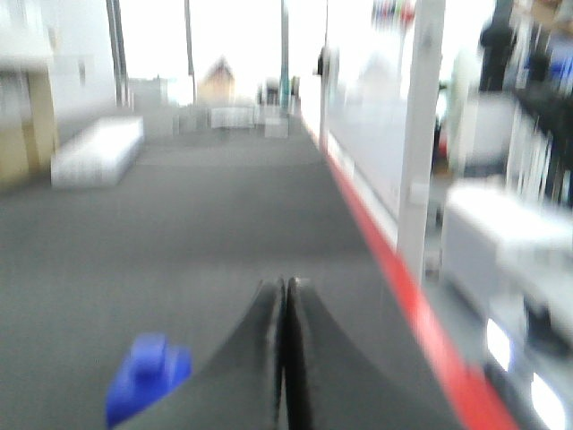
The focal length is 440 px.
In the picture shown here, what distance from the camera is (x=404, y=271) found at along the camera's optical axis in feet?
1.988

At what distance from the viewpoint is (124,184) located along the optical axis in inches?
42.41

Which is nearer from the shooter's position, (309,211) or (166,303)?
(166,303)

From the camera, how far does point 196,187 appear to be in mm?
1041

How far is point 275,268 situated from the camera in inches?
24.52

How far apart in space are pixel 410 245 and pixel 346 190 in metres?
0.363

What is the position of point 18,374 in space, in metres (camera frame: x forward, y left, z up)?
(0.409, 0.245, -0.160)

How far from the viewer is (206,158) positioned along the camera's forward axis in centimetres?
137.1

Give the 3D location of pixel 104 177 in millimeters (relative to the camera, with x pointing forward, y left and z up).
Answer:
(1063, 433, 54)

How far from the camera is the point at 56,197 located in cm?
96.3

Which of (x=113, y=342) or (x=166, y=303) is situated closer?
(x=113, y=342)

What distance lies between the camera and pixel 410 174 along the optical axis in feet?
2.082

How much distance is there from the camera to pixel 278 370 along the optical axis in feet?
0.267

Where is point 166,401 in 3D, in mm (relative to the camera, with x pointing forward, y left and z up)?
(70, 19, -31)

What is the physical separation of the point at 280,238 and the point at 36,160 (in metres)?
0.740

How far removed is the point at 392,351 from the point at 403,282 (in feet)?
0.508

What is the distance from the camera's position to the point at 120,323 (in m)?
0.490

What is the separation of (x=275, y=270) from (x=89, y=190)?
0.602 meters

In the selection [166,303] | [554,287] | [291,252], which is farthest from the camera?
[554,287]

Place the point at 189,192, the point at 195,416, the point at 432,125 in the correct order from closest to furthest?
the point at 195,416 → the point at 432,125 → the point at 189,192

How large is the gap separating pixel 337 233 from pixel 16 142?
2.584 feet

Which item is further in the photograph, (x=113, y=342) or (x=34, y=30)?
(x=34, y=30)

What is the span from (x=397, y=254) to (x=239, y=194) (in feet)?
1.403
